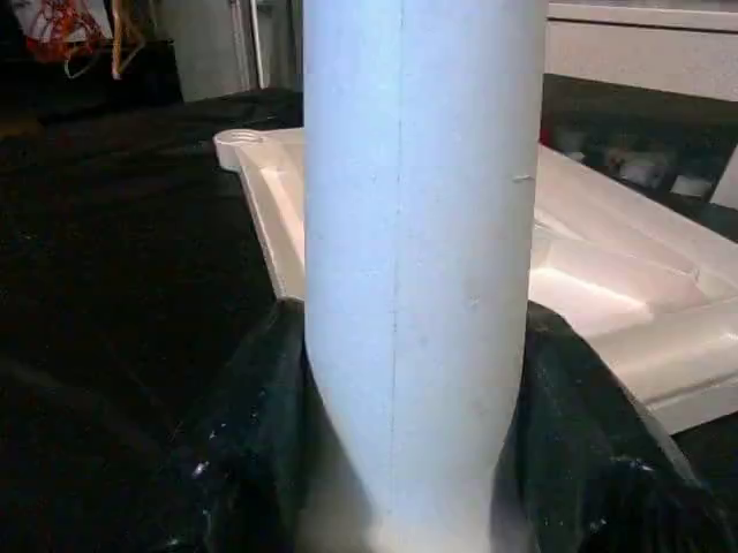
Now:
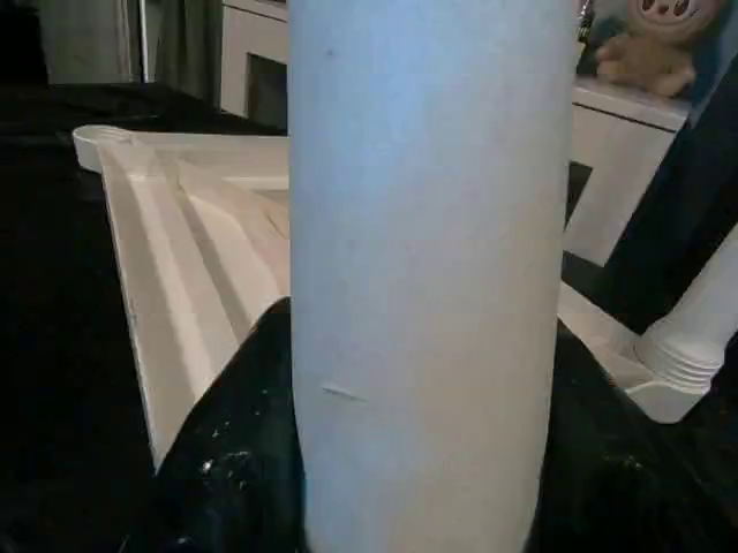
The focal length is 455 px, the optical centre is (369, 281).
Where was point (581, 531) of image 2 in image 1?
on the gripper
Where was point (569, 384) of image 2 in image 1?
on the gripper
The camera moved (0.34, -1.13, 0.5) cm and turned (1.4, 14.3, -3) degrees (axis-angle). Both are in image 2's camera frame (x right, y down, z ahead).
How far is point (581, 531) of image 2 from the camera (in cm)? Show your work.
Match in image 1: it moves with the camera, so can't triangulate
Depth ≈ 6.7 cm
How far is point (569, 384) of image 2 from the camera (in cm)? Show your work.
Match in image 1: it moves with the camera, so can't triangulate
Depth ≈ 7.3 cm
